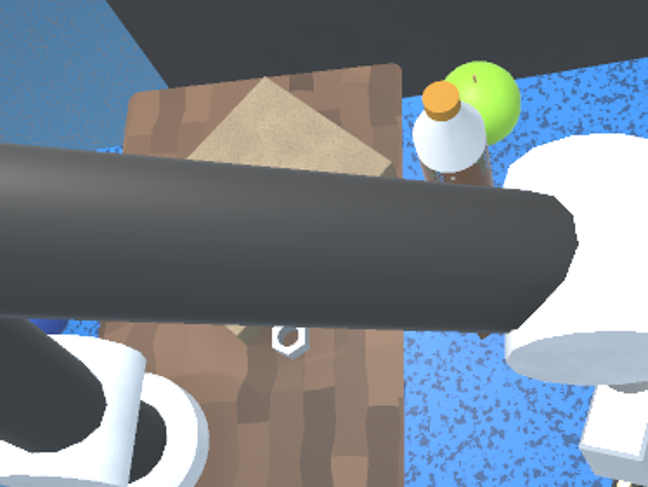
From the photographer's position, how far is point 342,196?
0.39 m

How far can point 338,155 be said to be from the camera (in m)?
0.85

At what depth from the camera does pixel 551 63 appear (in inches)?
54.45

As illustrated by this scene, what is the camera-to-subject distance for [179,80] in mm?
1403

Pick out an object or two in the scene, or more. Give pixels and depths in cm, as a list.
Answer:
- bottle [451, 139]: 70.6 cm
- nut [293, 349]: 79.4 cm

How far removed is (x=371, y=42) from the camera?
132.8cm

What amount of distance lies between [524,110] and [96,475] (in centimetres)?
52.9

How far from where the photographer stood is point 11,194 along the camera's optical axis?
1.173 ft

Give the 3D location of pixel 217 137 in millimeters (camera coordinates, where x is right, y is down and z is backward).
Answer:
(-108, -108, -896)

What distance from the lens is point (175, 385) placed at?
79.4 centimetres

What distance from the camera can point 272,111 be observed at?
89.2 centimetres

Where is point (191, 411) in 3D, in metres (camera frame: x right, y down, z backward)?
(-0.119, 0.152, -0.777)
